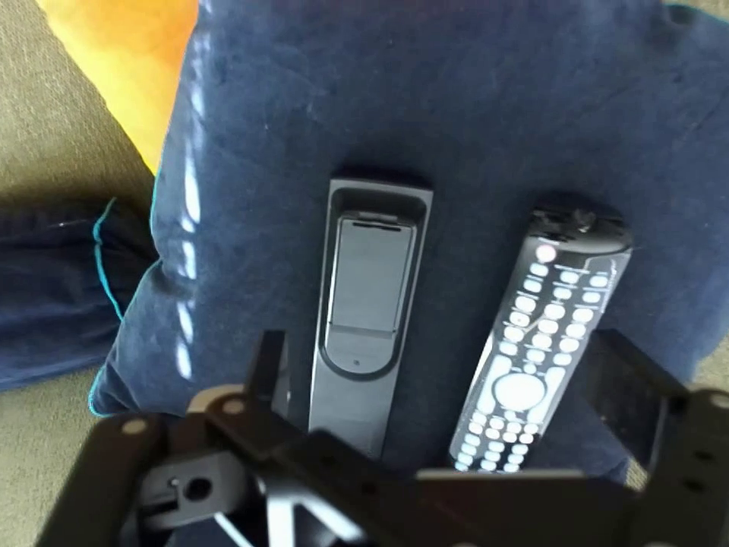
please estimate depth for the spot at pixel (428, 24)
~0.256m.
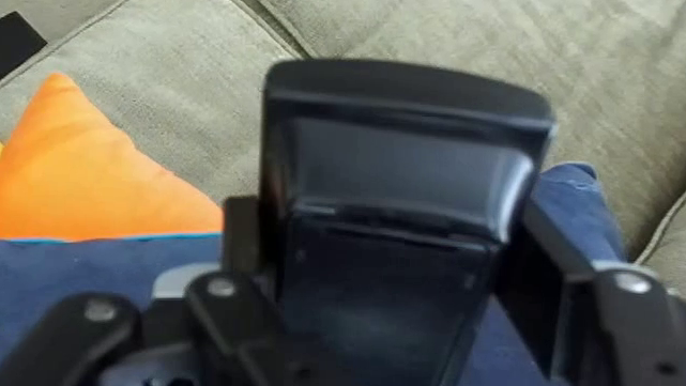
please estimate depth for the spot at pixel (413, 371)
~0.167m.
